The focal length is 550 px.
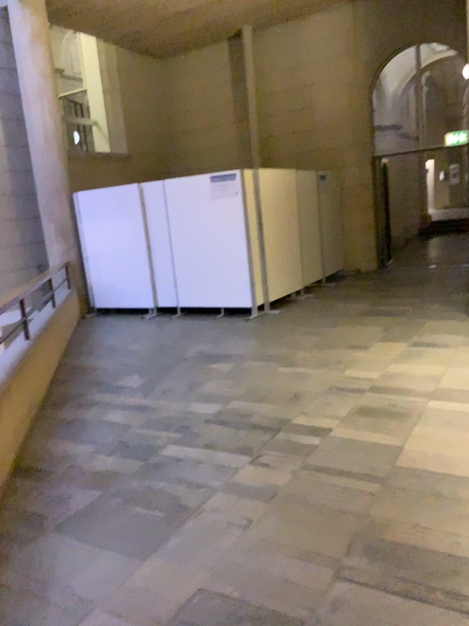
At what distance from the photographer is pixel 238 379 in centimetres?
470

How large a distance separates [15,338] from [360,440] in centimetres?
310

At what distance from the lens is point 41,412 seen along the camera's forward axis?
435 centimetres

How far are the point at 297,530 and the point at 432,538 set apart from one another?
575mm

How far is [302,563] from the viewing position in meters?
2.24

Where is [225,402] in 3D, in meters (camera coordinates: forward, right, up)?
(4.20, -0.07, -0.69)

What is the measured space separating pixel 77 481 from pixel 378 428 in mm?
1860

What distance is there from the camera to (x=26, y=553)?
8.09 ft

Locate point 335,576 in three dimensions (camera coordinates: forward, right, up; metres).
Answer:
(2.15, 0.39, -1.03)

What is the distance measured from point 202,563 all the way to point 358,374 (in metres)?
2.57

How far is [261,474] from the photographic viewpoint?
9.89 feet

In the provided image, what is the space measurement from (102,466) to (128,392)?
4.59ft

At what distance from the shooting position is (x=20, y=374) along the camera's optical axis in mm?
3947

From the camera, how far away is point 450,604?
1956 mm

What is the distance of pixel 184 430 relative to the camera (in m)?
3.73

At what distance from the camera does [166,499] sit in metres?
2.82

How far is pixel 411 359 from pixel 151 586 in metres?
3.23

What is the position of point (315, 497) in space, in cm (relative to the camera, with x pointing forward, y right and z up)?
(273, 40, -92)
